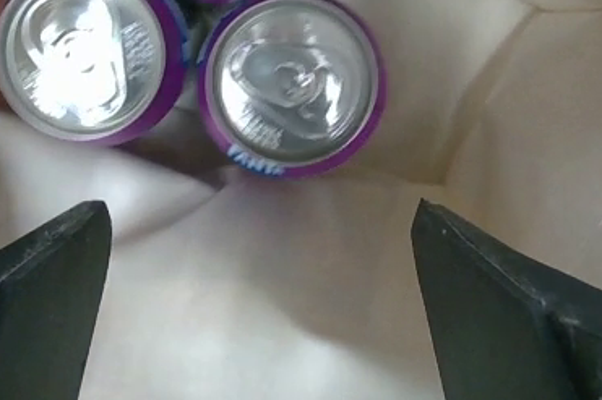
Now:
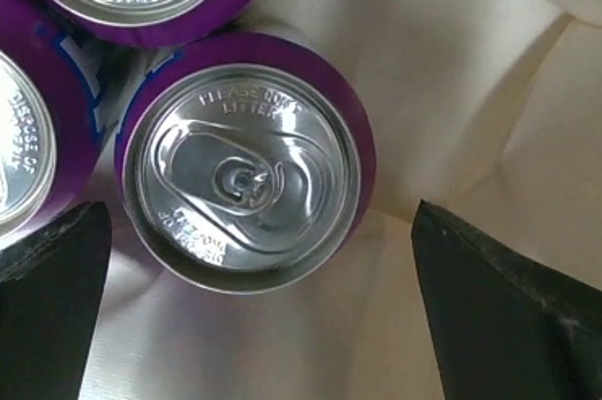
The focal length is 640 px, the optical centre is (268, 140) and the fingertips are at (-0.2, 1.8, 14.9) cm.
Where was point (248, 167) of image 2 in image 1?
[296, 71]
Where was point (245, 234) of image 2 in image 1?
[295, 122]
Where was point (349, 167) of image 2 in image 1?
[368, 72]
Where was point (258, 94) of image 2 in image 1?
[303, 18]
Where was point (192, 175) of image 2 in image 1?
[257, 77]
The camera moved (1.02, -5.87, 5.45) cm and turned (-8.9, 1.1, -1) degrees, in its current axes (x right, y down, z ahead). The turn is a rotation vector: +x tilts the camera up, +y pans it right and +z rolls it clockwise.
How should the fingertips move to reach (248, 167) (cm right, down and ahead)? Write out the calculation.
In image 1: (296, 71)
Lens distortion: small
Without the rotation = (296, 71) rotated by (8.9, -1.1, 1) degrees = (286, -32)
Shift in y = -32 − 167 = -199 px
Pixels from centre = -32 − 140 = -172 px
Depth = (focal length × move down − pixels from centre × move ahead) / shift = (640 × (-5.87) − (-172) × 5.45) / (-199) = (-3756.8 − (-937.4)) / (-199) = -2819.4 / (-199) = 14.2 cm
Right of the camera = (x − centre x) × depth / focal length = (248 − 268) × 14.2 / 640 = -0.4 cm
Down from the camera = (y − centre y) × depth / focal length = (167 − 140) × 14.2 / 640 = 0.6 cm
From the fingertips = (right, down, depth) − fingertips = (-0.4, 0.6, 14.2) − (-0.2, 1.8, 14.9) = (-0.2, -1.2, -0.7) cm
Between the fingers? maybe
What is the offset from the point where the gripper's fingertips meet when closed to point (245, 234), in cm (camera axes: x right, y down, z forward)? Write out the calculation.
In image 1: (295, 122)
Lens distortion: small
Without the rotation = (295, 122) rotated by (8.9, -1.1, 1) degrees = (284, 22)
Shift in y = 22 − 234 = -212 px
Pixels from centre = 22 − 140 = -118 px
Depth = (focal length × move down − pixels from centre × move ahead) / shift = (640 × (-5.87) − (-118) × 5.45) / (-212) = (-3756.8 − (-643.1)) / (-212) = -3113.7 / (-212) = 14.7 cm
Right of the camera = (x − centre x) × depth / focal length = (245 − 268) × 14.7 / 640 = -0.5 cm
Down from the camera = (y − centre y) × depth / focal length = (234 − 140) × 14.7 / 640 = 2.2 cm
From the fingertips = (right, down, depth) − fingertips = (-0.5, 2.2, 14.7) − (-0.2, 1.8, 14.9) = (-0.3, 0.4, -0.2) cm
Between the fingers? yes
